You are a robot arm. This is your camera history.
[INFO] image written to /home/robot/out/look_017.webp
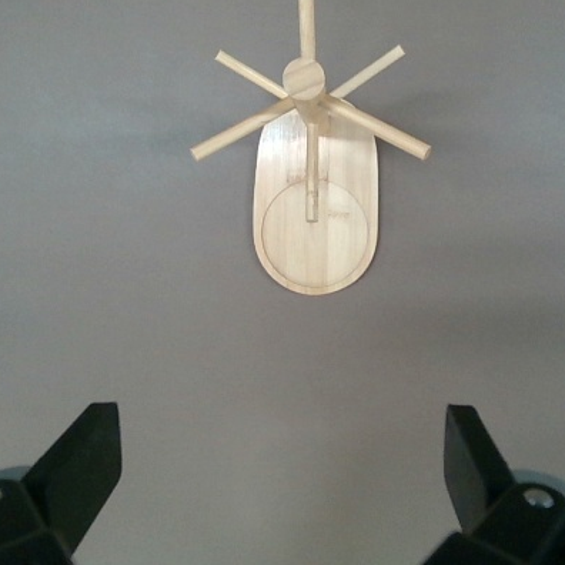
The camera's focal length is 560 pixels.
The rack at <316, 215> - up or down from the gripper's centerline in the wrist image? Head up to aim at the rack at <316, 215>.
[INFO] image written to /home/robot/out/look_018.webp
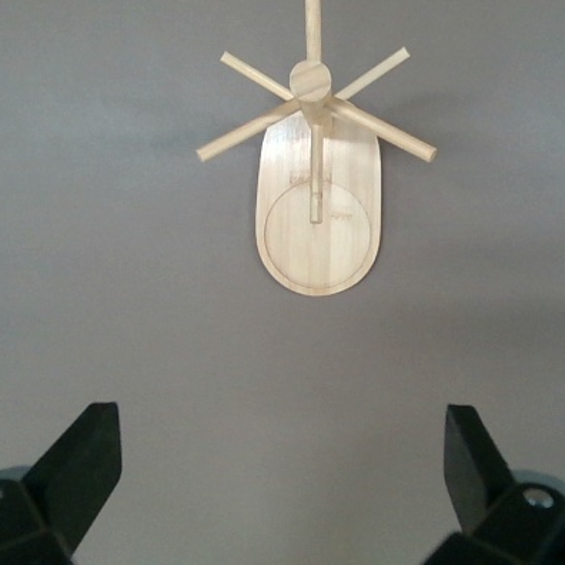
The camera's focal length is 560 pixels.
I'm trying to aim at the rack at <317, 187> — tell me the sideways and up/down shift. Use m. Slide 0.010 m right and 0.069 m up.
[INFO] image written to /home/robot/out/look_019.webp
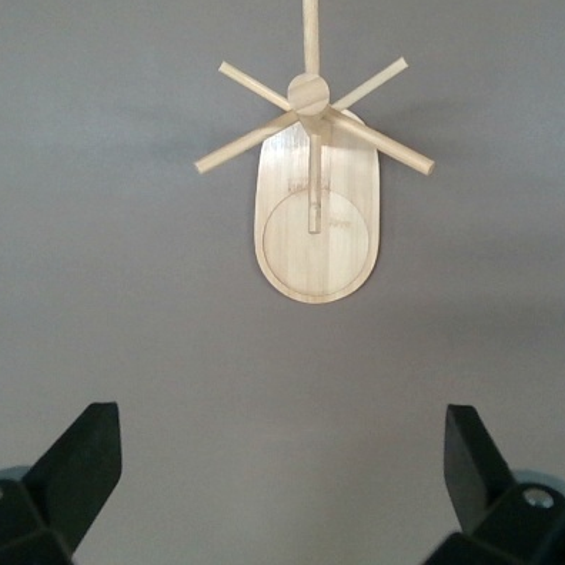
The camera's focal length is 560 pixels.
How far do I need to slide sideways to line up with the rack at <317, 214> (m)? From here, 0.010 m right.
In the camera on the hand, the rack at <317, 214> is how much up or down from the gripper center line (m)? A correction of 0.040 m up.
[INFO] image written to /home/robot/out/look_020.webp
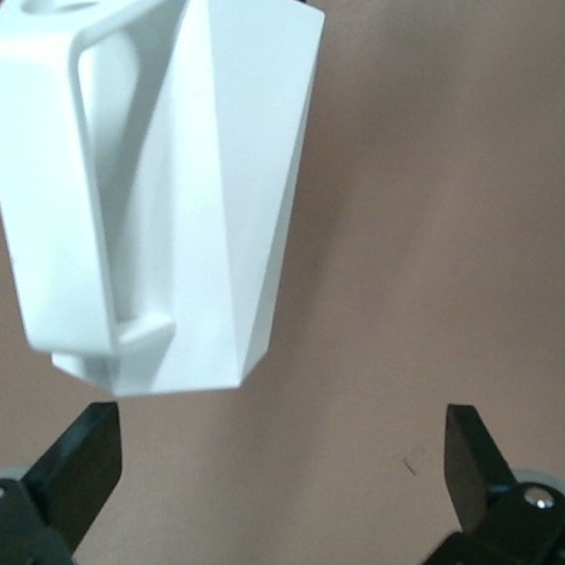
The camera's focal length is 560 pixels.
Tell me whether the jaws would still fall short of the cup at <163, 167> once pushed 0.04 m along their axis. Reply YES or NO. NO.
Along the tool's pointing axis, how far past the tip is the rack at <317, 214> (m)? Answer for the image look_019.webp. The rack at <317, 214> is 0.431 m ahead.
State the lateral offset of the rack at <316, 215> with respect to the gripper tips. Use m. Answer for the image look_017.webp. 0.008 m right, approximately.
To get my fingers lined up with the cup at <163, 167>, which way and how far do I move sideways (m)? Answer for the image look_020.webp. Best guess: 0.040 m left.
